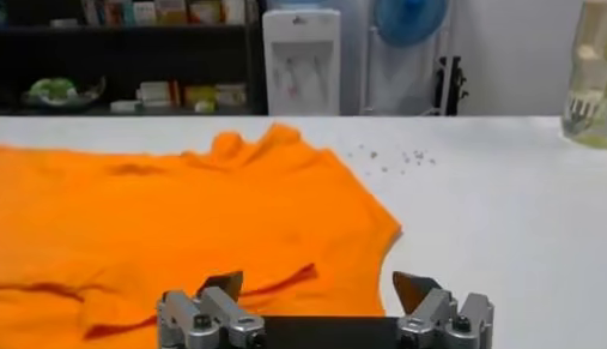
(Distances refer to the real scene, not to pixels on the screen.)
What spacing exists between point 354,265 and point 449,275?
0.232 ft

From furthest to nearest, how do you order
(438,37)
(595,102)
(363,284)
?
(438,37) > (595,102) > (363,284)

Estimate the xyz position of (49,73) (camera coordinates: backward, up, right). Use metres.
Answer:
(-2.040, 0.525, -1.329)

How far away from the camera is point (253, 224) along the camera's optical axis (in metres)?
0.355

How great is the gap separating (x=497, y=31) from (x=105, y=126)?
5.860ft

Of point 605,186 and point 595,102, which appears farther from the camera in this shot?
point 595,102

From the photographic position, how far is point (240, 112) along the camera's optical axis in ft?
6.007

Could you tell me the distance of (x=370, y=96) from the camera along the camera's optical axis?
1.986 m

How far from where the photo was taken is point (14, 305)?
27.0 cm

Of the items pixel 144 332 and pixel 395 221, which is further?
pixel 395 221

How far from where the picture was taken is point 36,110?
1883mm

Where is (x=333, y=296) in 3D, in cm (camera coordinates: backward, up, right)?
(-26.9, -8.5, 2.1)

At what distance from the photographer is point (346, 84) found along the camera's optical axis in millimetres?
1955

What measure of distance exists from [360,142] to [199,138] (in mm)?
231

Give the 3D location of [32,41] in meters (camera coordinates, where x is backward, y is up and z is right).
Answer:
(-1.978, 0.672, -1.372)

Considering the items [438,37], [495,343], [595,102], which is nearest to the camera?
[495,343]

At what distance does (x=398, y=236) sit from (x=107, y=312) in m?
0.231

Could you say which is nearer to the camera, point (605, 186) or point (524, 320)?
point (524, 320)

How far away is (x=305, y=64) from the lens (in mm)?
1590

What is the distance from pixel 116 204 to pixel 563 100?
2.140m

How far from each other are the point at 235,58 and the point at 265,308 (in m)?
1.823

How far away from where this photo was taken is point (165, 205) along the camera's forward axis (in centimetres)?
39.3

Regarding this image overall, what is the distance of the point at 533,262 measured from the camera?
302mm
